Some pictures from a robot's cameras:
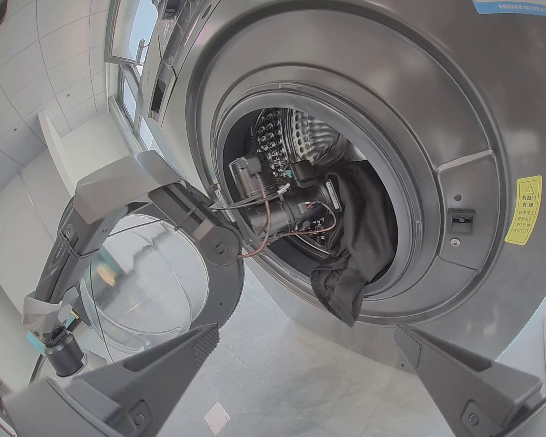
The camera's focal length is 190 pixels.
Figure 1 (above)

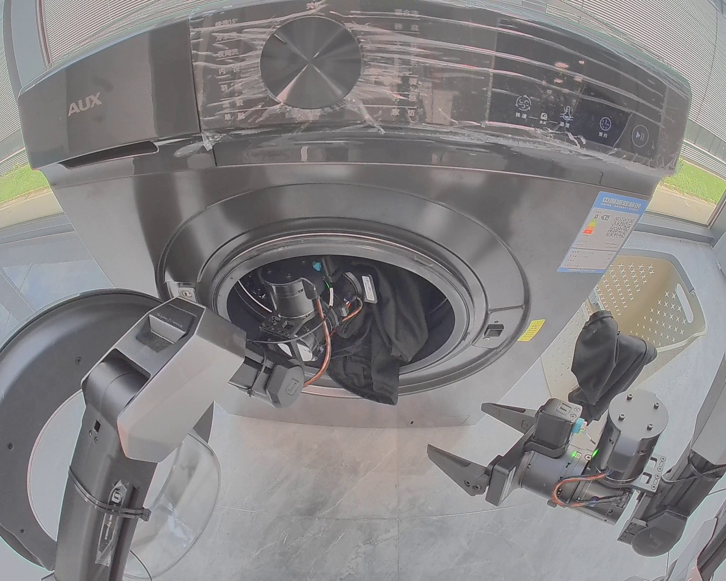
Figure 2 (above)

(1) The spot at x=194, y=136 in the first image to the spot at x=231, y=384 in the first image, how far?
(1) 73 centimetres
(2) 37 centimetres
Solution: 1
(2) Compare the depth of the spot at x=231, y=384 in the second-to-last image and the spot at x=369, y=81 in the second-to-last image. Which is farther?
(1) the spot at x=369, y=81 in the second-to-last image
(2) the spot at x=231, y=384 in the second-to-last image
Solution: 2
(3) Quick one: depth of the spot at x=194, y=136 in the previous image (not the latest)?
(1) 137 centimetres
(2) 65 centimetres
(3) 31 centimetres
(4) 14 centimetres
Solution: 3
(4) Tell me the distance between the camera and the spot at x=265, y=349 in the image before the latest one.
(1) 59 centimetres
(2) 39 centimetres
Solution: 1
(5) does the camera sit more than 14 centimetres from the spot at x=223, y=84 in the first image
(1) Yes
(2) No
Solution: 1
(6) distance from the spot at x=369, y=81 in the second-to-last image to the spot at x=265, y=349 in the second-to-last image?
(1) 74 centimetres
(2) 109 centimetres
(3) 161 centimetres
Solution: 1
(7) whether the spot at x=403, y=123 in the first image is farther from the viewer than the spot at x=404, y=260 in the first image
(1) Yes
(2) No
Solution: 2
